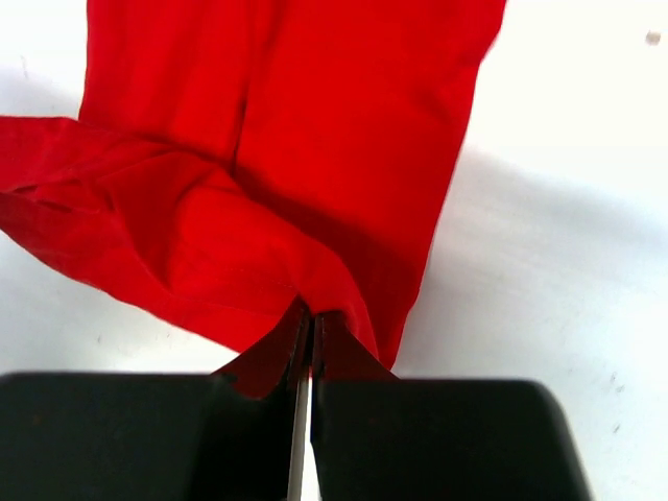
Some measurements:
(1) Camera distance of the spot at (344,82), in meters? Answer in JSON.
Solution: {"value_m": 0.194}
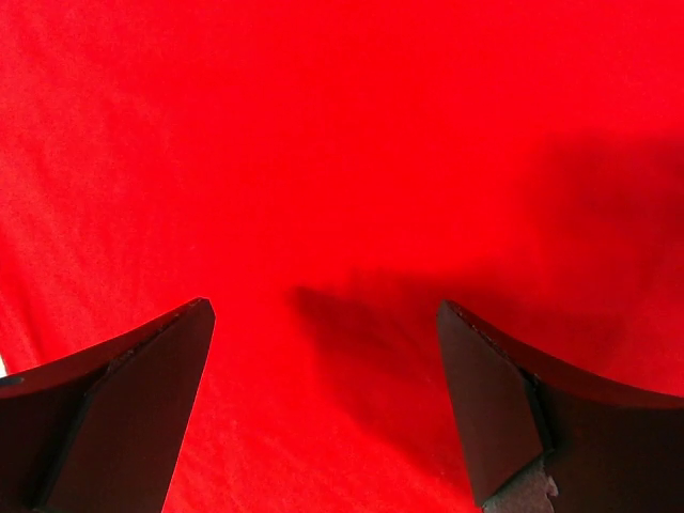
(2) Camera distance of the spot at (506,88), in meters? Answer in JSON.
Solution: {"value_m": 0.124}
